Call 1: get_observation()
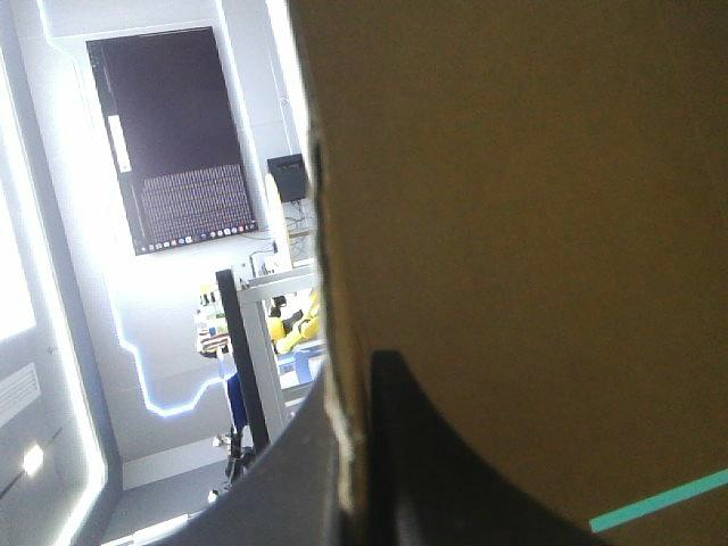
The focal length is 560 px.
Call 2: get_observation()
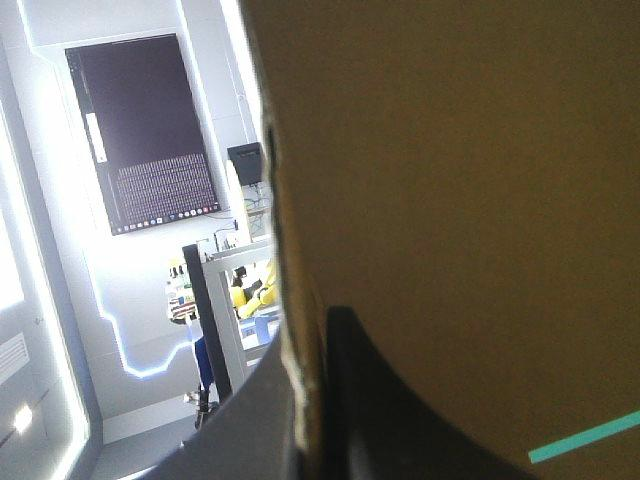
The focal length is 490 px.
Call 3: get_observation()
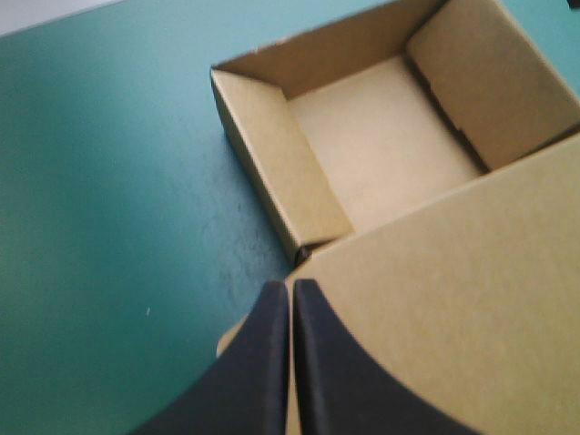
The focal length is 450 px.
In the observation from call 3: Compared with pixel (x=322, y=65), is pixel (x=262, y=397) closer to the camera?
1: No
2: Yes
2
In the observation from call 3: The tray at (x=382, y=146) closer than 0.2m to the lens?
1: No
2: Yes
1
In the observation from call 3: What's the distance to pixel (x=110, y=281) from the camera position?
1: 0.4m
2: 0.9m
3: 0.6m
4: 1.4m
1
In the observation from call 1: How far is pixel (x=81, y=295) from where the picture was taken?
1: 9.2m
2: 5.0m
2
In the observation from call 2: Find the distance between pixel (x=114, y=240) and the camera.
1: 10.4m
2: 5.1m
2
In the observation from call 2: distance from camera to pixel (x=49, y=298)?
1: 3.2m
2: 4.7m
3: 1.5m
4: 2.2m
2
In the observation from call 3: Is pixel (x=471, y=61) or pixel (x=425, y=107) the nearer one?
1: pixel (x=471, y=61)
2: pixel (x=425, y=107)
1
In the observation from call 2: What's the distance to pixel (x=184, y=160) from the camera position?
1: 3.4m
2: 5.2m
2
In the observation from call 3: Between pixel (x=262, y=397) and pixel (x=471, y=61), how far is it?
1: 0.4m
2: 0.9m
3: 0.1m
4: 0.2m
1
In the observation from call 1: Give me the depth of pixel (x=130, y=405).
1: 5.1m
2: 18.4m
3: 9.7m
1
